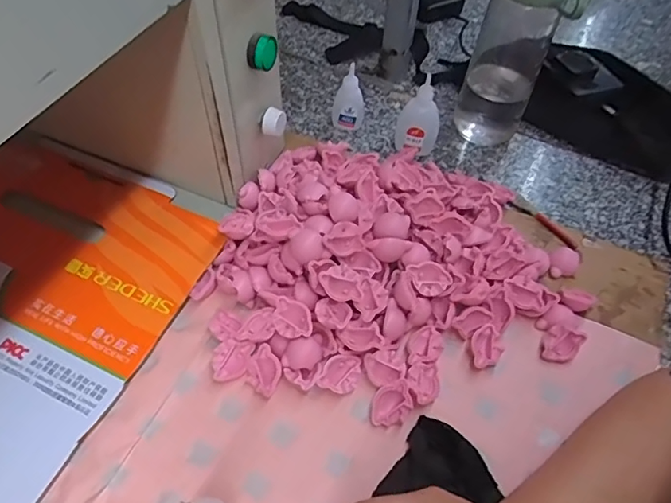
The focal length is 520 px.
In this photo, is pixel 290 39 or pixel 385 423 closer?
pixel 385 423

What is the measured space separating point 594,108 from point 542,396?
1.137ft

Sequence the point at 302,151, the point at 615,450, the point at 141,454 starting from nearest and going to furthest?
1. the point at 615,450
2. the point at 141,454
3. the point at 302,151

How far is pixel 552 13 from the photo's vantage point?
45.1 cm

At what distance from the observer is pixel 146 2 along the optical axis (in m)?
0.289

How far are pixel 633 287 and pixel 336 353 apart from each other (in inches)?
10.98

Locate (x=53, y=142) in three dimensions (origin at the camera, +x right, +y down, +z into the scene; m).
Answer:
(-0.281, -0.108, 0.515)

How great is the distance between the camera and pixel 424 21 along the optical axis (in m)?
0.689

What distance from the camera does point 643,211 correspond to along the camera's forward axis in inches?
20.47

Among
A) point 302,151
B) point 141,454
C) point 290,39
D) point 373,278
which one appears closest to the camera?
point 141,454

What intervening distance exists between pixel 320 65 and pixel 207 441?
467 millimetres

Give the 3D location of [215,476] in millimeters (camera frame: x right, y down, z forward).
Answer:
(-83, 155, 357)

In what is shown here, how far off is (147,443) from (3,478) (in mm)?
91

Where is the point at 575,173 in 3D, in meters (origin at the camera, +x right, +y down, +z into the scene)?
(0.256, -0.083, 0.551)

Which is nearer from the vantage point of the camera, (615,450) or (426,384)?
(615,450)

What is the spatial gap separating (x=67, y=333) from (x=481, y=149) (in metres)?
0.443

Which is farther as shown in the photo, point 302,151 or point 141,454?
point 302,151

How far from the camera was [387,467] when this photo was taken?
0.369 metres

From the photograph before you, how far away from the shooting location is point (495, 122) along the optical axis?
0.589 metres

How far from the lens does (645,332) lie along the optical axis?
1.445ft

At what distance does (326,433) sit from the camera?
1.256ft

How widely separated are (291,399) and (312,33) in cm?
49.7

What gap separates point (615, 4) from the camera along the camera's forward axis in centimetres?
66.6
